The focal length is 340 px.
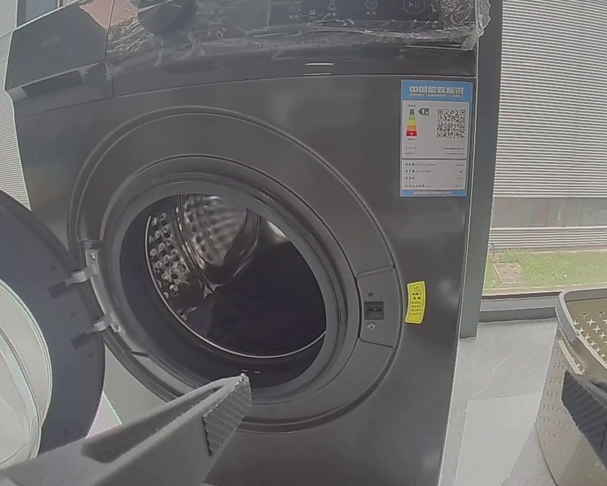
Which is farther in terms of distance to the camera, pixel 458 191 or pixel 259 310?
pixel 259 310

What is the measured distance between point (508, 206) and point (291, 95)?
0.847 m

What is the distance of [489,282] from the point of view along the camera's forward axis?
98.2 cm

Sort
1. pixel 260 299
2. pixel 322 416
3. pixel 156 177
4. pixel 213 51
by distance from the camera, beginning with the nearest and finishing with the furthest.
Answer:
pixel 213 51, pixel 156 177, pixel 322 416, pixel 260 299

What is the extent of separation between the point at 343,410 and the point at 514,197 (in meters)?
0.789

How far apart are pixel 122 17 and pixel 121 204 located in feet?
0.690

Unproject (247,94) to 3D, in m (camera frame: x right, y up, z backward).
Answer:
(-0.058, 0.138, -0.307)

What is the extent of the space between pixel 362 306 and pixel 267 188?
16.8 centimetres

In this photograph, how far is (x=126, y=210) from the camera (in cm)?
40.3

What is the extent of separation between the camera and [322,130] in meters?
0.304

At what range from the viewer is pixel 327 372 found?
42.8cm

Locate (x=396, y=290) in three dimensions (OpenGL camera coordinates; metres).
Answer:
(0.099, -0.053, -0.356)

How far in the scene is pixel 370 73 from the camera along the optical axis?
271 millimetres

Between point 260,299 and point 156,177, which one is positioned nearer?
point 156,177

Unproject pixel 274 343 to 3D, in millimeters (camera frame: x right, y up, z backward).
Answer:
(-55, -176, -600)

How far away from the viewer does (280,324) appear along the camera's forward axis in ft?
2.065

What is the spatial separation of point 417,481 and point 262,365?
334mm

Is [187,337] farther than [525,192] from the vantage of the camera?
No

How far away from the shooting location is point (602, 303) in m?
0.498

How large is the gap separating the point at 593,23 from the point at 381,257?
97.2 cm

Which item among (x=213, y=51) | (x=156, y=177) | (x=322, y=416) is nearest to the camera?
(x=213, y=51)

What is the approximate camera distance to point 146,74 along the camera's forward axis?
32.0 centimetres

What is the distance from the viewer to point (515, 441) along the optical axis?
59.0cm
